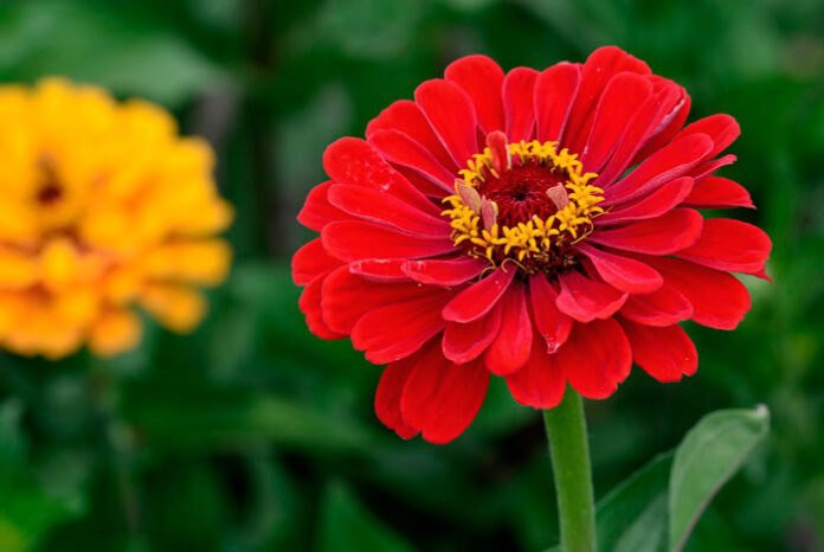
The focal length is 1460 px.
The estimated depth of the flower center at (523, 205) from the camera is 247 mm.
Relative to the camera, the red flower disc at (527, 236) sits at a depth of 240 mm.
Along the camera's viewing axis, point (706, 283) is 226 mm out.
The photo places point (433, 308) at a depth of 232 mm.
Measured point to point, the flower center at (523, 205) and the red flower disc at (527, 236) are 8 mm apart.
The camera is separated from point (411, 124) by 255 mm.
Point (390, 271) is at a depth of 228 mm.
